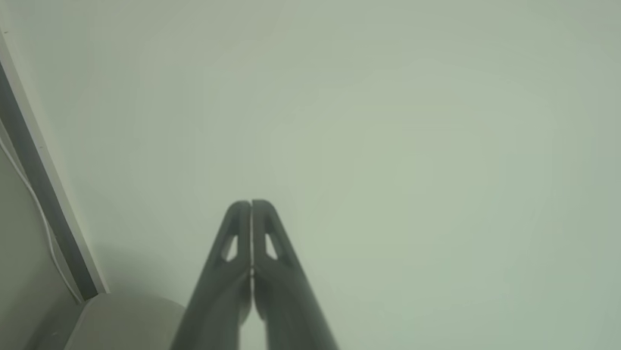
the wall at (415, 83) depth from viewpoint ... 65.3 cm
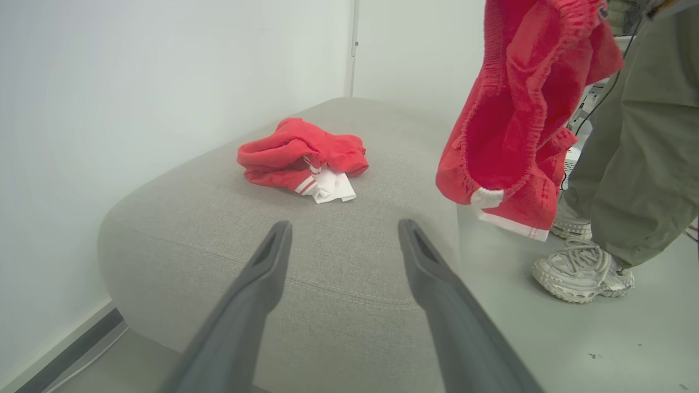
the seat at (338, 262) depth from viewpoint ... 31.6 cm
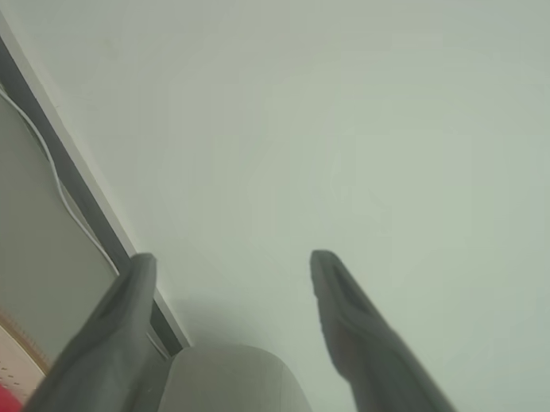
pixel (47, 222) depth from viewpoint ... 66.4 cm
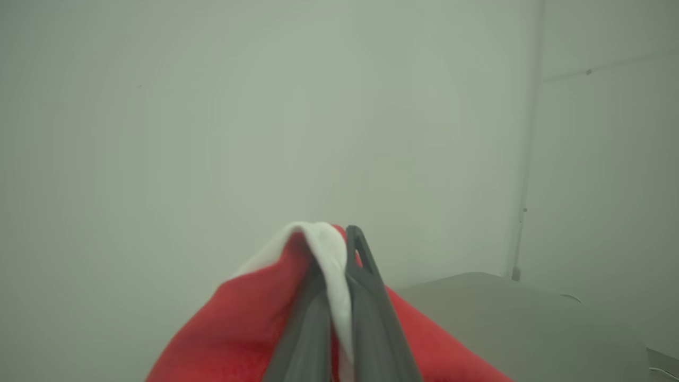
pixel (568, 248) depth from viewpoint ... 91.3 cm
